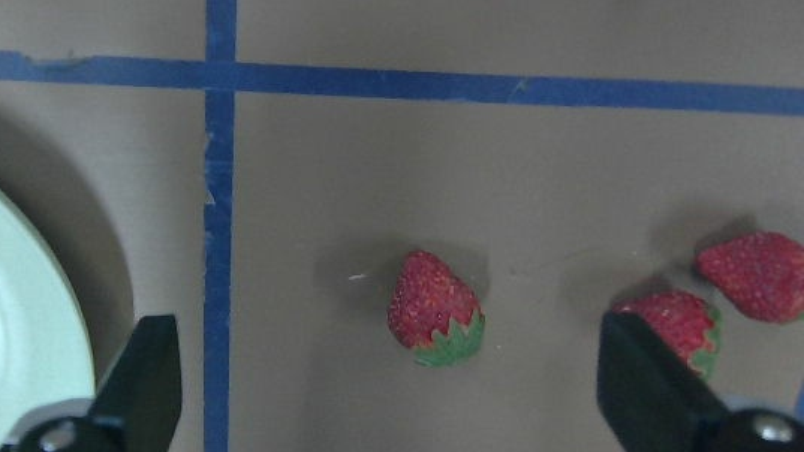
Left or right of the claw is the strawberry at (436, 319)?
Right.
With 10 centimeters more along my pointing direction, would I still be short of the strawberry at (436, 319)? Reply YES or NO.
NO.
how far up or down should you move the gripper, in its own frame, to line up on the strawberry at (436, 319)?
Down 2.7 centimeters.
